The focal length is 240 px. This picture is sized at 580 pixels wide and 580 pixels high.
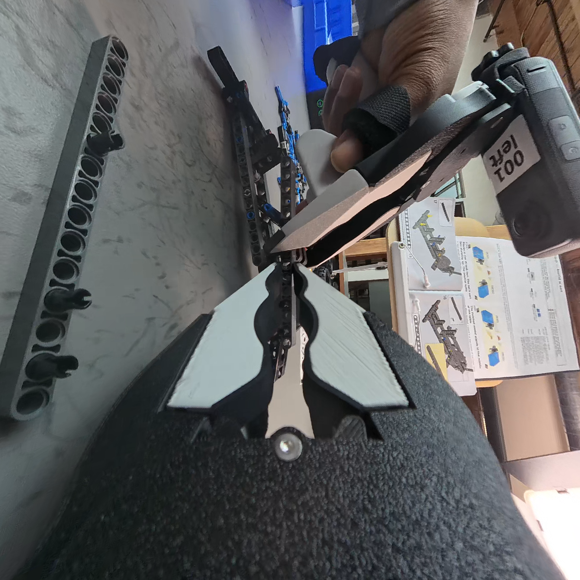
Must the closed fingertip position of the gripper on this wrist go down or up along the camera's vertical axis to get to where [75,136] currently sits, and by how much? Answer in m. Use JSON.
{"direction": "up", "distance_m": 0.031}

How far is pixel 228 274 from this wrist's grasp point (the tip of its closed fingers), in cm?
4.2

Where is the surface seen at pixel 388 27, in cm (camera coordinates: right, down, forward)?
(5.6, -14.9, 13.9)

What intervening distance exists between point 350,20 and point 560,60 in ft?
15.658

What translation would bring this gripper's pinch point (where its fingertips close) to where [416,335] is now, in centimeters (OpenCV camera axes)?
(23.3, 9.8, 29.5)

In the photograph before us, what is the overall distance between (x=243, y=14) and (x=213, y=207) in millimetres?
200

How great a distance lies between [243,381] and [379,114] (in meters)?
0.142

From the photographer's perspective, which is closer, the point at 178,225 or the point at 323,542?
the point at 323,542

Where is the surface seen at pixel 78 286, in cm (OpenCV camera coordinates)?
(-5.9, -0.1, 6.8)

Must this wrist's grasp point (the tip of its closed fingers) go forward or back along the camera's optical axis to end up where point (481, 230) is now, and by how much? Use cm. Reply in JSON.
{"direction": "forward", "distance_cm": 36.5}

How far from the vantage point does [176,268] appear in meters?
0.115

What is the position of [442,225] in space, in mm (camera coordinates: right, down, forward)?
(311, -131, 497)

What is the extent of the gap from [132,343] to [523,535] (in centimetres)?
11.3

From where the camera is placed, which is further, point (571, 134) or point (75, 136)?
point (571, 134)

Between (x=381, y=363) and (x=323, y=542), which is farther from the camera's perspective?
(x=381, y=363)

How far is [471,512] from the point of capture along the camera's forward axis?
0.140ft

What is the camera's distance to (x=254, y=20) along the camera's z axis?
0.236 m

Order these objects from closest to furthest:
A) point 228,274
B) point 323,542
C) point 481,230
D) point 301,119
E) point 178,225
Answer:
point 323,542 < point 178,225 < point 228,274 < point 301,119 < point 481,230

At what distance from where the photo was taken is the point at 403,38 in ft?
0.425

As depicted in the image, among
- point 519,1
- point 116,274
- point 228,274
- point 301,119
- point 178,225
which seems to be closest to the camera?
point 116,274

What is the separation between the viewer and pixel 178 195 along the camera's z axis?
119 mm

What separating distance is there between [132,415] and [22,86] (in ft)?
0.298

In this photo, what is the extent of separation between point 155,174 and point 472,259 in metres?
0.585

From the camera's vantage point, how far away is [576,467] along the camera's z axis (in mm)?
423

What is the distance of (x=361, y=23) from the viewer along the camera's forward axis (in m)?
0.155

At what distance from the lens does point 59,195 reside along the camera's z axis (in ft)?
0.220

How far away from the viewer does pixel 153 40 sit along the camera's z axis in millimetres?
110
